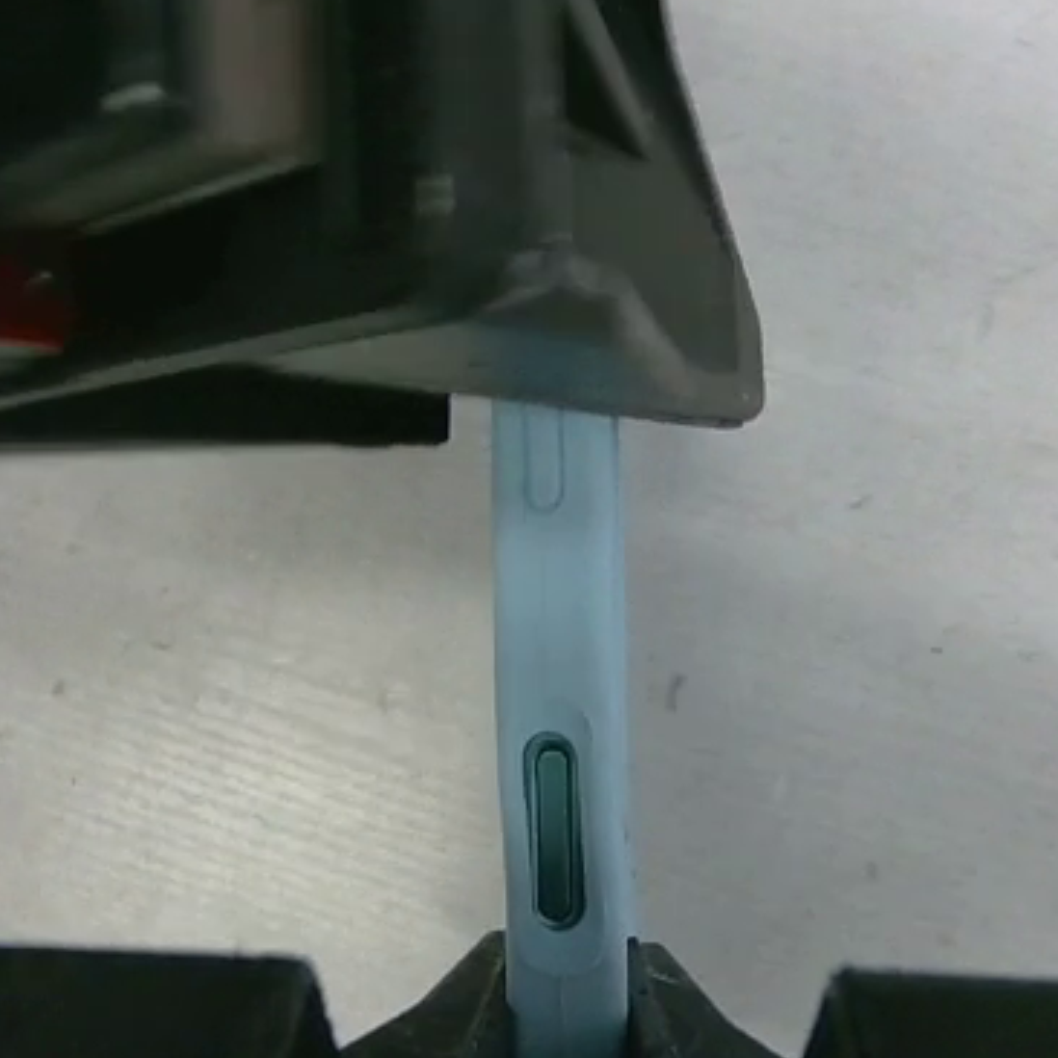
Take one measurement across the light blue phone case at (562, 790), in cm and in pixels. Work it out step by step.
Physical size ≈ 1.2 cm
Edge pixels: (501, 792), (628, 788)
Size in the image = √((628 − 501)² + (792 − 788)²) = 127 px
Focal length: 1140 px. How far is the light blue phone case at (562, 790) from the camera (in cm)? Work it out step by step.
Depth = focal length × physical size ÷ size in the image = 1140 × 1.2 ÷ 127 = 10.8 cm
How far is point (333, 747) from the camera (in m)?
0.201
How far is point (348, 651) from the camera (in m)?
0.198
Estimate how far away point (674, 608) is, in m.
0.195
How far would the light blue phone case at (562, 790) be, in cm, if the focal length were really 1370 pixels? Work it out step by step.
Depth = focal length × physical size ÷ size in the image = 1370 × 1.2 ÷ 127 = 12.9 cm
